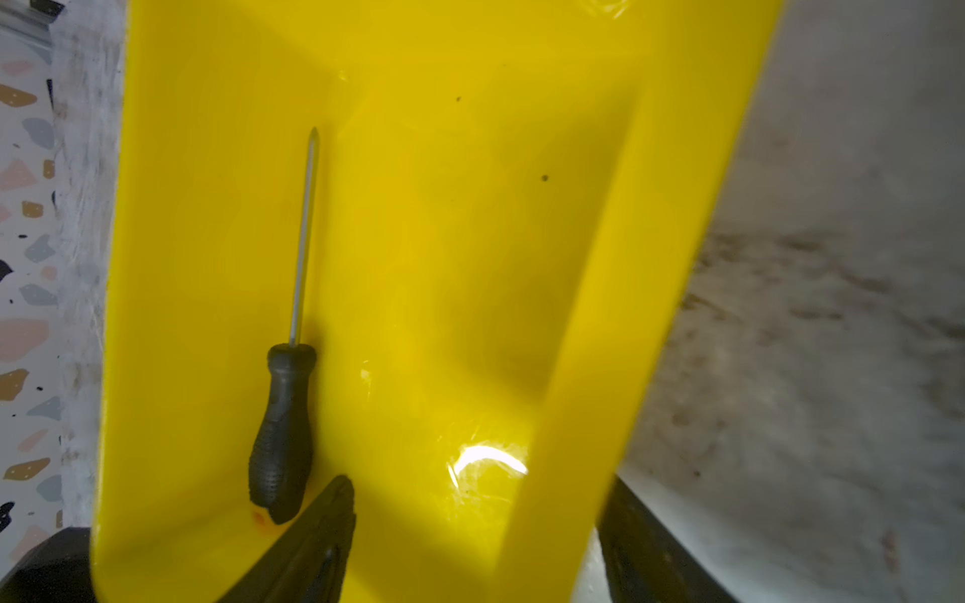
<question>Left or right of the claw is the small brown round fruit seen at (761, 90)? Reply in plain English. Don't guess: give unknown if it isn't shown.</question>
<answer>unknown</answer>
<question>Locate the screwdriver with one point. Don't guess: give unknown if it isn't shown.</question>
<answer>(284, 418)</answer>
